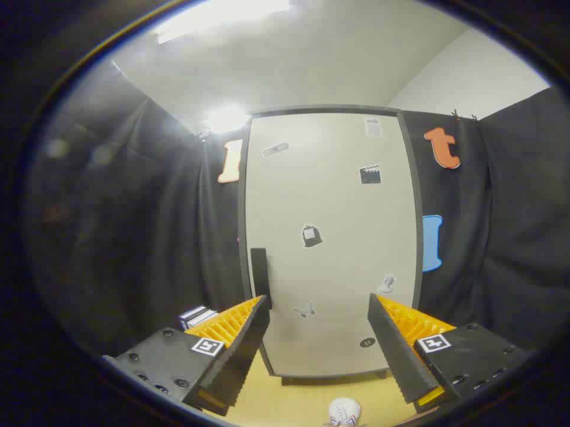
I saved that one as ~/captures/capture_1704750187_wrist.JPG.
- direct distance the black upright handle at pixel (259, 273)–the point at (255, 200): 16 cm
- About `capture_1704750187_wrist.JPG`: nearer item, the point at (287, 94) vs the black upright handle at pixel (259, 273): The black upright handle at pixel (259, 273)
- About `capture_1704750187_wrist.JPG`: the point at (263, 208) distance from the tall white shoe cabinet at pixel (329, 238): 14 cm
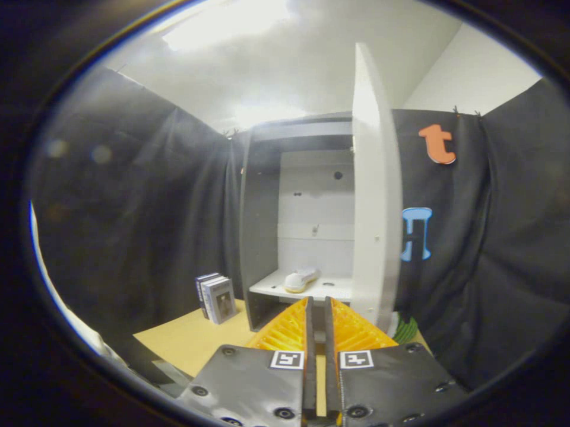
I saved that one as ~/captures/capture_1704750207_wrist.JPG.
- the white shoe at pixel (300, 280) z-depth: 53 cm
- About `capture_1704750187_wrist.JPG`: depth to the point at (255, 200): 38 cm
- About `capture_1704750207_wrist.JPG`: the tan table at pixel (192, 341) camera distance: 59 cm
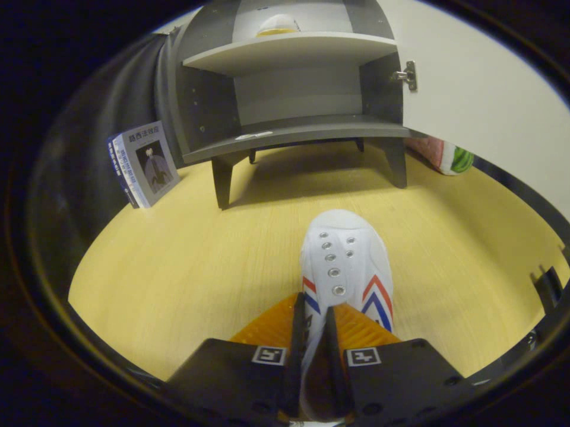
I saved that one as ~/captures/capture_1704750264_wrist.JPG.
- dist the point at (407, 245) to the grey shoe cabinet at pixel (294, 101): 47 cm
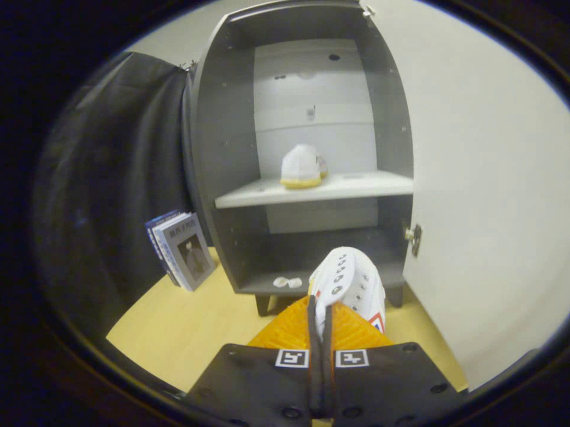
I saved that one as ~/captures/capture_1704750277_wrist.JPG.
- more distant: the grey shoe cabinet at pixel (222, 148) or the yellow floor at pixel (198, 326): The yellow floor
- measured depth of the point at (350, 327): 9 cm
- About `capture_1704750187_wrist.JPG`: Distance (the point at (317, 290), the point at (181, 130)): 109 cm
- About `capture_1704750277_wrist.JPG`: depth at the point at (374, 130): 42 cm
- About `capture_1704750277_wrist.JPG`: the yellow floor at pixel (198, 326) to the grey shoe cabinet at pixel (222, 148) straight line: 49 cm
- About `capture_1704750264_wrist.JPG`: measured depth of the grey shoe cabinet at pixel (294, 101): 43 cm
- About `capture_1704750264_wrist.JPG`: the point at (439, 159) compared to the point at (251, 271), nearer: The point at (251, 271)
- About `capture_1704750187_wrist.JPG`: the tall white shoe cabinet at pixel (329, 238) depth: 35 cm
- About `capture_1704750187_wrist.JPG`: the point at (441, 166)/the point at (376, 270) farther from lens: The point at (441, 166)
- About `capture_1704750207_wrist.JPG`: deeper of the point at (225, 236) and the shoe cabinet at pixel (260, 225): The point at (225, 236)
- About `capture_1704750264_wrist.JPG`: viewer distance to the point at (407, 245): 21 cm
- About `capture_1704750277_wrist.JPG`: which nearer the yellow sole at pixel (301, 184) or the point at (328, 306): The point at (328, 306)
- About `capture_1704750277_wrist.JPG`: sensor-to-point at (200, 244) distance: 62 cm
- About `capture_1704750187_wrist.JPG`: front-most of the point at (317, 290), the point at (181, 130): The point at (317, 290)
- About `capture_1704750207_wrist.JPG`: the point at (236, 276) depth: 116 cm
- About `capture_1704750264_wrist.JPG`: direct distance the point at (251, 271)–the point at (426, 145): 51 cm
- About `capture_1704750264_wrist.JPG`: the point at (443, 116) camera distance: 14 cm
